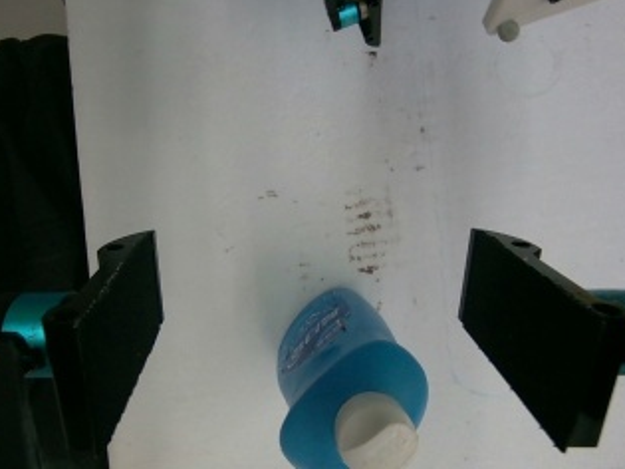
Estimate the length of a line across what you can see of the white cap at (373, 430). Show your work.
True size ≈ 3.1 cm
Edges: (336, 430), (415, 430)
Size in pixels = 415 - 336 = 79 px
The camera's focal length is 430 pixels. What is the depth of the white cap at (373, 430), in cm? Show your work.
Depth = focal length * true size / size in pixels = 430 * 3.1 / 79 = 16.9 cm
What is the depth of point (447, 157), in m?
0.361
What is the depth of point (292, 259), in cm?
36.7
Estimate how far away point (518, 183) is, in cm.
36.0
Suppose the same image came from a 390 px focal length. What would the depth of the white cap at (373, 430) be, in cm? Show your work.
Depth = focal length * true size / size in pixels = 390 * 3.1 / 79 = 15.3 cm
